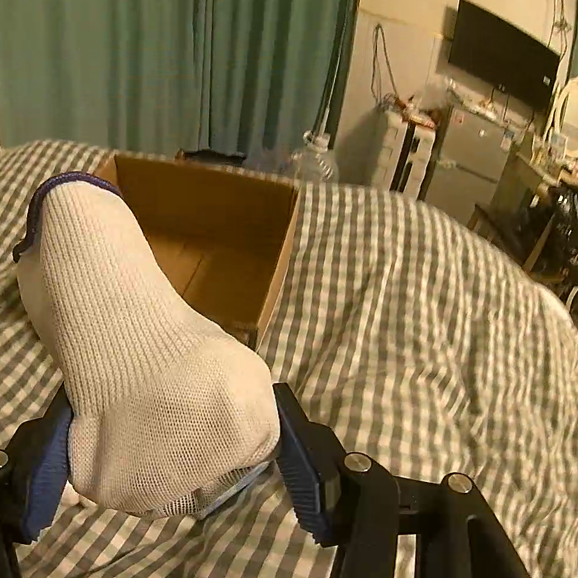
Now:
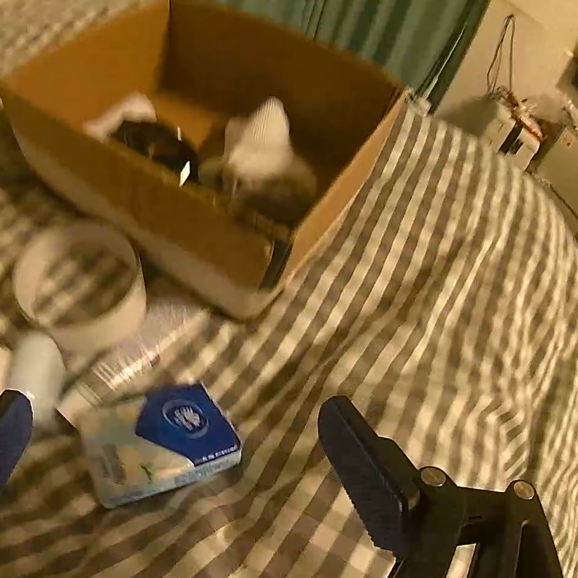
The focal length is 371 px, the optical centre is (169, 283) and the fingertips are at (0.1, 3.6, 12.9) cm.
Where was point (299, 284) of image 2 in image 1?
[266, 346]
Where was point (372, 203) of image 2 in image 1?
[298, 271]
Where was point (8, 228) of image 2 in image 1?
[30, 348]
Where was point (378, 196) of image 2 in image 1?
[301, 265]
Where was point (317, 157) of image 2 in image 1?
[254, 261]
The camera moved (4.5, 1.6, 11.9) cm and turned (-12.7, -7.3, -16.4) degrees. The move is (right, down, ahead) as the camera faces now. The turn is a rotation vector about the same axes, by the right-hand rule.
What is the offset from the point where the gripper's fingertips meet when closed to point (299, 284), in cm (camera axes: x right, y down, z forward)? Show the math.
Match in image 1: (266, 346)
Lens distortion: too large to triangulate
Estimated depth ≈ 24.2 cm
Right of the camera ≈ 8.9 cm
Down from the camera ≈ 0.1 cm
Offset = (right, down, depth) - fingertips = (8.9, 0.1, 24.2) - (0.1, 3.6, 12.9) = (8.8, -3.5, 11.3) cm
Between the fingers? no
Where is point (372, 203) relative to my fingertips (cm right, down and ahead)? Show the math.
Match in image 1: (298, 271)
Lens distortion: too large to triangulate
Estimated depth ≈ 26.5 cm
Right of the camera ≈ 16.6 cm
Down from the camera ≈ -6.5 cm
Offset = (right, down, depth) - fingertips = (16.6, -6.5, 26.5) - (0.1, 3.6, 12.9) = (16.5, -10.1, 13.6) cm
Between the fingers? no
